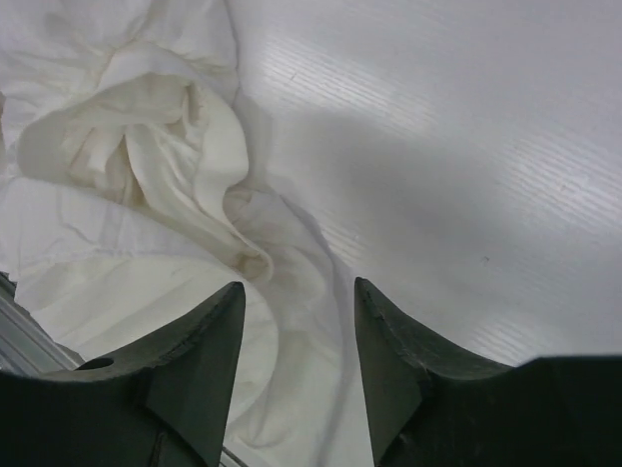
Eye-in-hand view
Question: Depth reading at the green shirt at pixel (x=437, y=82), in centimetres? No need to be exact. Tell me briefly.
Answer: I don't see a green shirt.

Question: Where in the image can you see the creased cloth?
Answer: (x=141, y=145)

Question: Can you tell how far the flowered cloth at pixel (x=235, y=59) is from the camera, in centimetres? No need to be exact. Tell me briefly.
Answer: There isn't a flowered cloth in this view.

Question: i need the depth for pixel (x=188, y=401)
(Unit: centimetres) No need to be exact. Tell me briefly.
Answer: Relative to the camera, pixel (x=188, y=401) sits at a depth of 8 centimeters.

